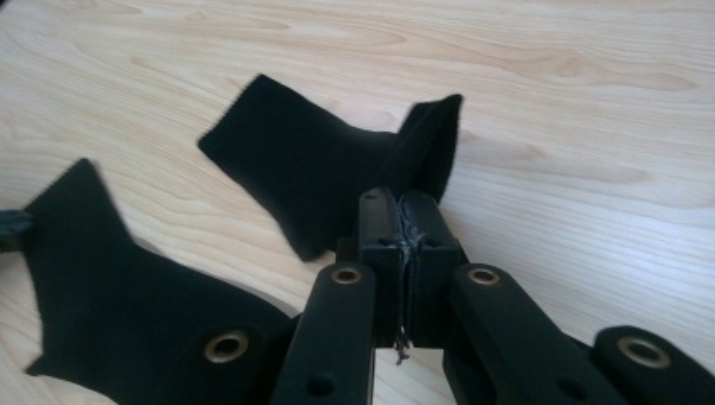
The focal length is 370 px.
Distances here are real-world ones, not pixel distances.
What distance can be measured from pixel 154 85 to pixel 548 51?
11.69 inches

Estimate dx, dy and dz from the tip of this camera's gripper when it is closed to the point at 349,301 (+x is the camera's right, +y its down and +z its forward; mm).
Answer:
(-10, 11, -47)

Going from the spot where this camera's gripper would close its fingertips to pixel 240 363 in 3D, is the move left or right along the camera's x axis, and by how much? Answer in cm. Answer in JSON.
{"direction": "left", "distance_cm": 2.6}

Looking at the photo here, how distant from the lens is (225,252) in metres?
0.22

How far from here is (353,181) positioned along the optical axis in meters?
0.22

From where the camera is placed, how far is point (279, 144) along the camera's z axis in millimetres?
242

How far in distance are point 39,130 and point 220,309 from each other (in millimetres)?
266

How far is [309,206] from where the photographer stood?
218mm

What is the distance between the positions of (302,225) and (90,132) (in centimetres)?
22.2

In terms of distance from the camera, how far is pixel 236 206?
23.4 cm

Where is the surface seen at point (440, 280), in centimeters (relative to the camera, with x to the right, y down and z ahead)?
(1.8, 1.7, 7.8)

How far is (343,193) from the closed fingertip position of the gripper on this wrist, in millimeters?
105

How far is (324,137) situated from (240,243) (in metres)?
0.08

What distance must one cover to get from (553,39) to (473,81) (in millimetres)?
54

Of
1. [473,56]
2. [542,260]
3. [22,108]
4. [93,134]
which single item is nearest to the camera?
[542,260]

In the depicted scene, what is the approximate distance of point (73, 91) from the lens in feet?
1.09

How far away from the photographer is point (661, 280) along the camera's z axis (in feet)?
0.52

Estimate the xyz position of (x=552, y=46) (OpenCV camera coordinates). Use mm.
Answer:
(117, -93, 219)

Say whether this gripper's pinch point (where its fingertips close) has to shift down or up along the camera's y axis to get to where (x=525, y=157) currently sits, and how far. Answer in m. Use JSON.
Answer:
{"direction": "up", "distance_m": 0.030}

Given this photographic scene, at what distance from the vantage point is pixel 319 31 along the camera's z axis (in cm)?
27.7

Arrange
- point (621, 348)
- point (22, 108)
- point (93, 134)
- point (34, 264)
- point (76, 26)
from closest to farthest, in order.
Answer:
point (621, 348)
point (34, 264)
point (93, 134)
point (22, 108)
point (76, 26)

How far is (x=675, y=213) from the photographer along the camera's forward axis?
0.17m

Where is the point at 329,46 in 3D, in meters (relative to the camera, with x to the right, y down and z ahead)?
(-0.020, -0.114, 0.268)

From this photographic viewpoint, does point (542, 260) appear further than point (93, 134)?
No

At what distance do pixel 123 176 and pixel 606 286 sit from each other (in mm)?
312

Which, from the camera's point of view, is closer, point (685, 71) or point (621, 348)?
point (621, 348)

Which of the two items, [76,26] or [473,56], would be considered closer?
[473,56]
